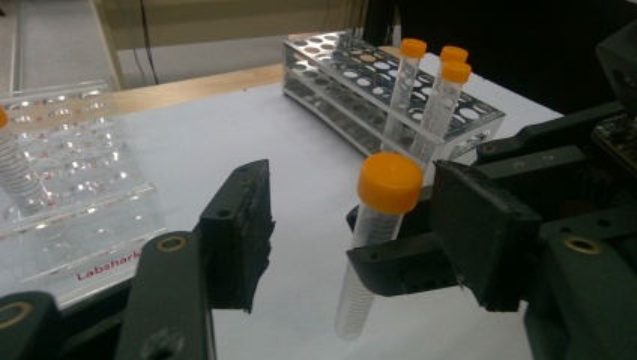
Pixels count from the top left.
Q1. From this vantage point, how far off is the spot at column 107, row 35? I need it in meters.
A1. 1.291 m.

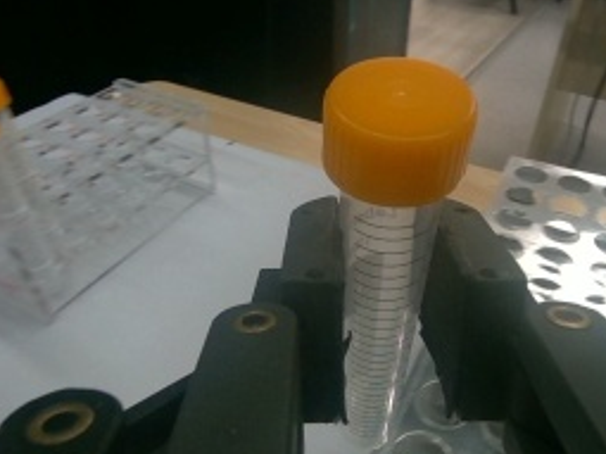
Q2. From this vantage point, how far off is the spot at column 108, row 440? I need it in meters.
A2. 0.055 m.

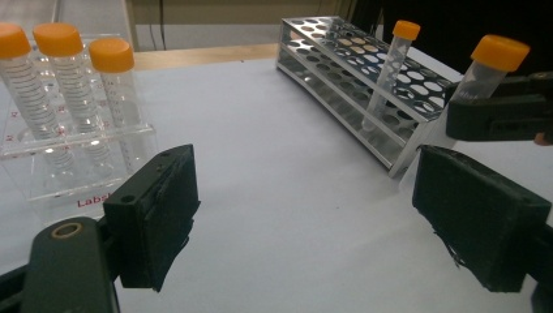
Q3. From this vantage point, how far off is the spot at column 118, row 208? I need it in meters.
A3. 0.066 m.

